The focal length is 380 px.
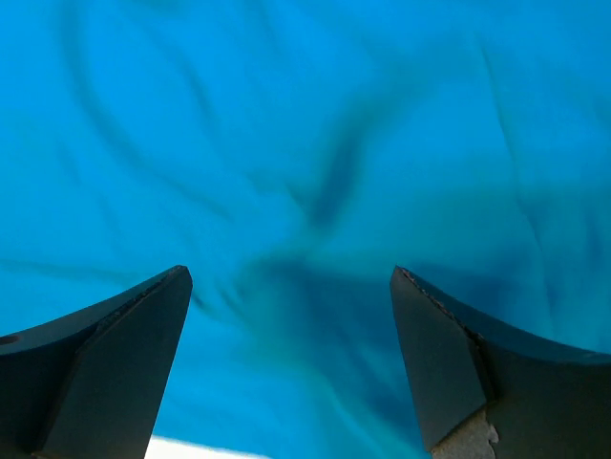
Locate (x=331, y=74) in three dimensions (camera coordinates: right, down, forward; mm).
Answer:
(13, -79, 182)

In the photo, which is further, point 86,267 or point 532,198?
point 86,267

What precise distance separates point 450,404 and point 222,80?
0.609ft

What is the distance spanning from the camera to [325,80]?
18.4cm

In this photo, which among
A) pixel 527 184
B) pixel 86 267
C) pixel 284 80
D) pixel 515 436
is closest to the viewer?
pixel 515 436

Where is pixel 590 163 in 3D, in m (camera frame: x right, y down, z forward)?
(0.118, -0.029, 0.153)

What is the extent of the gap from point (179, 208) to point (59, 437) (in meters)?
0.165

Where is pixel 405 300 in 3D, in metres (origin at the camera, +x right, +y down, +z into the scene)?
(0.035, 0.023, 0.131)

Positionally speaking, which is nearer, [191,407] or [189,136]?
[189,136]

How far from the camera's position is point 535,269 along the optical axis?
6.55 inches

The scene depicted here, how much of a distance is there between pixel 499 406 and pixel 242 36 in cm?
19.7

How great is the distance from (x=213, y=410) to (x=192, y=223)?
0.124 m

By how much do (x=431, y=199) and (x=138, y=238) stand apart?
180mm

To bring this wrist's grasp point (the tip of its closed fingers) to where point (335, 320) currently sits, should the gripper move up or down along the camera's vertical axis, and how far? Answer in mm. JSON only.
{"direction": "down", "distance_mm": 30}

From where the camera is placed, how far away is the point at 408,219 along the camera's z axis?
18.2 cm

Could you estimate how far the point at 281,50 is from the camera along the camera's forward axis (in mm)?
188

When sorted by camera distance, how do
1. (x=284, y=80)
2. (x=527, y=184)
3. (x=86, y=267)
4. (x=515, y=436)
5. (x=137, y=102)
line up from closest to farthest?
(x=515, y=436), (x=527, y=184), (x=284, y=80), (x=137, y=102), (x=86, y=267)

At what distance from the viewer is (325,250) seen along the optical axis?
0.199m

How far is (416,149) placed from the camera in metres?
0.175

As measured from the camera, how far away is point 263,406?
0.229 metres

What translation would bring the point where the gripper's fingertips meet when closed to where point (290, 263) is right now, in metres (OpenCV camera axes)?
(-0.002, -0.001, 0.058)

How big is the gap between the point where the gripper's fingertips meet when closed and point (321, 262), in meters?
0.053

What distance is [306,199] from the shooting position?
19.7cm

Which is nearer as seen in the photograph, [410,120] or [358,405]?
[410,120]

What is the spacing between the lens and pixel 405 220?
0.597 ft

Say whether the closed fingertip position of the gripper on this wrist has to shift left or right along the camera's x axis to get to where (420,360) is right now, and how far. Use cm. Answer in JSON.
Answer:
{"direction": "right", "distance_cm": 4.1}

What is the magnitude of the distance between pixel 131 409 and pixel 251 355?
0.424 feet
